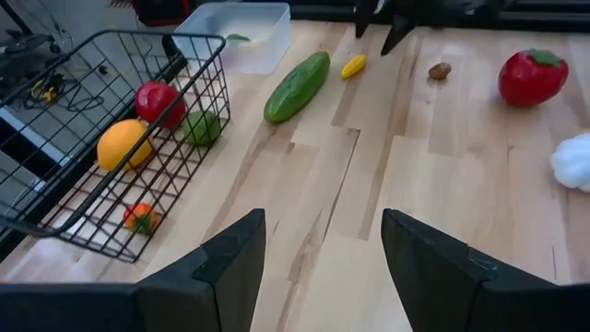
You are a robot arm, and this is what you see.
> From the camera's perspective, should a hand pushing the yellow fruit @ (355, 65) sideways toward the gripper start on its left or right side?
Right.
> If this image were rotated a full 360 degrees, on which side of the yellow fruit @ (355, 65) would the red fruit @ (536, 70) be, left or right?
Right.
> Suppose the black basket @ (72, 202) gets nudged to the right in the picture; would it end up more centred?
Yes.
